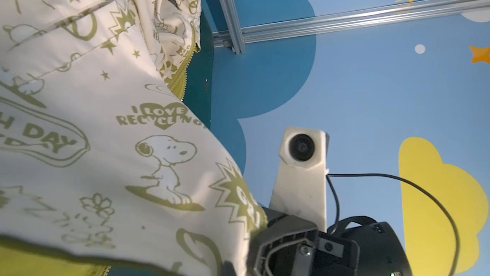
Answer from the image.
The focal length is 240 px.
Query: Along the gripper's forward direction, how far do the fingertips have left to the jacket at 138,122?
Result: About 8.6 cm, forward only.
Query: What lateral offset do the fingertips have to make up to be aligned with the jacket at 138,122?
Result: About 5.0 cm to the left, I think.
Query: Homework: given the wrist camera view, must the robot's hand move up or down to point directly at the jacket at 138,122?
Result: Head up to aim at the jacket at 138,122.
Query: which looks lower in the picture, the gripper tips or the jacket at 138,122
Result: In the picture, the gripper tips appear lower than the jacket at 138,122.
